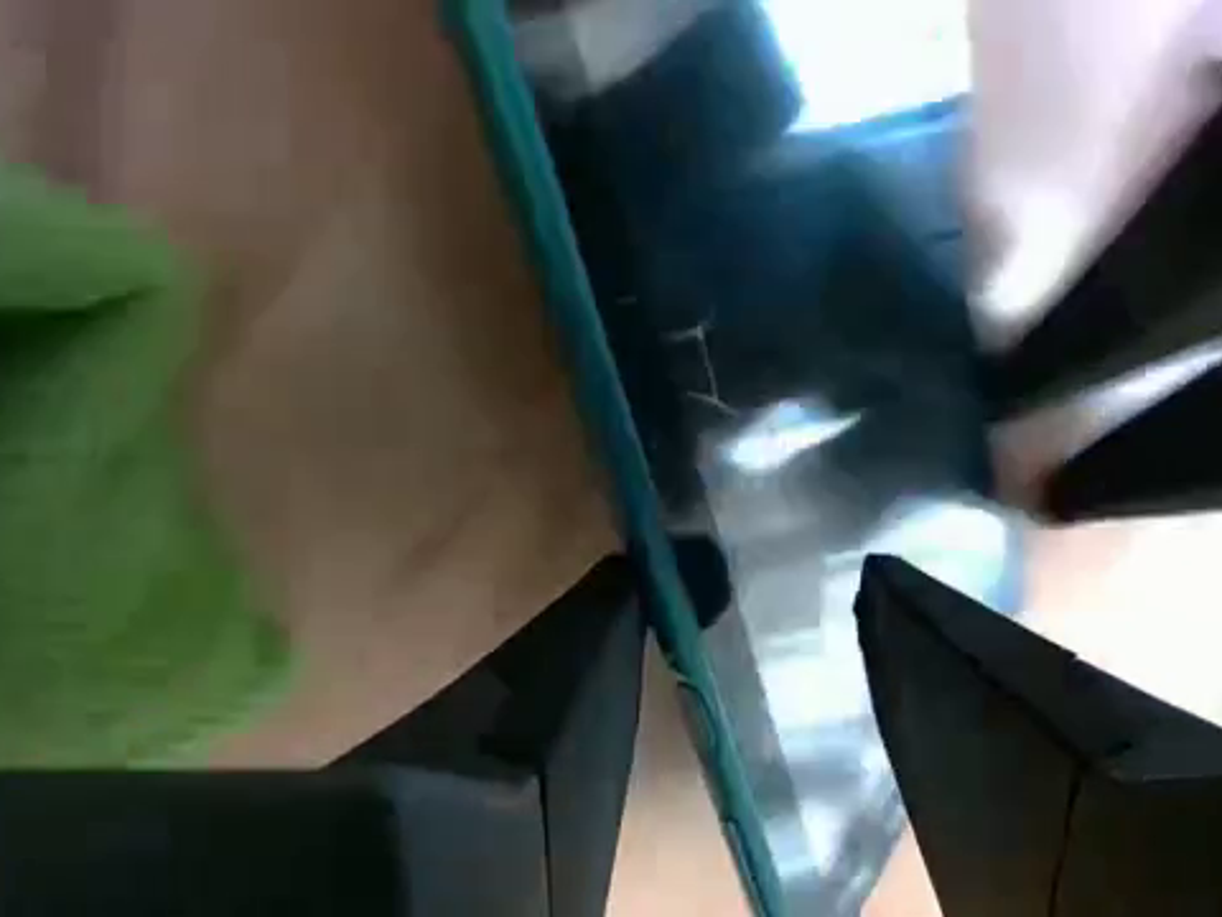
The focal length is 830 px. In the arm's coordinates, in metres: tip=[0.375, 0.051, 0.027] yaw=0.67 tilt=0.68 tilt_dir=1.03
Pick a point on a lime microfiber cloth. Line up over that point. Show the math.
Lime microfiber cloth: pixel (82, 648)
Spot straight below the gripper: (679, 560)
Offset right in the image ≈ -0.075 m
Offset up in the image ≈ -0.001 m
Image right, in the arm's axes = (cos(yaw), sin(yaw)) = (cos(0.67), sin(0.67)) = (0.784, 0.621)
Image up, in the arm's axes = (-sin(yaw), cos(yaw)) = (-0.621, 0.784)
Move = offset right × image right + offset up × image up = -0.075 × (0.784, 0.621) + (-0.001) × (-0.621, 0.784) = (-0.058, -0.047) m
Target = tip + move = (0.375, 0.051) + (-0.058, -0.047) = (0.317, 0.004) m
Distance to move = √((-0.058)² + (-0.047)²) = 0.075 m
Lined up before moving (within 0.02 m)? 0.075 ≥ 0.02, so no
